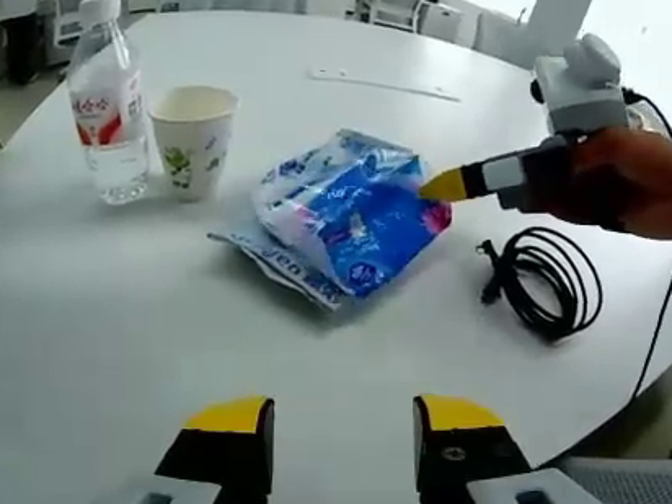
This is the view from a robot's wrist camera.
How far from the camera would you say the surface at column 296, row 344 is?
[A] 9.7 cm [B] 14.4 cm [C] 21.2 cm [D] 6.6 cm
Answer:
C
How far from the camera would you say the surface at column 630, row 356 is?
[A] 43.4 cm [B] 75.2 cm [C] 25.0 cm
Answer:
C
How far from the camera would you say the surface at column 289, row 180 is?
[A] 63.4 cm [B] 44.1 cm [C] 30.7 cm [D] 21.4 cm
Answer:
C
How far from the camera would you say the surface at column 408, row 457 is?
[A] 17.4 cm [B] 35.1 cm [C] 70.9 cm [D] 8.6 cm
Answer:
A
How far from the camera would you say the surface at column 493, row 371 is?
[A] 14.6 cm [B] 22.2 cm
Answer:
B
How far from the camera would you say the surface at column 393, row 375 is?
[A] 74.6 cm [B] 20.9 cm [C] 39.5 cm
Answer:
B
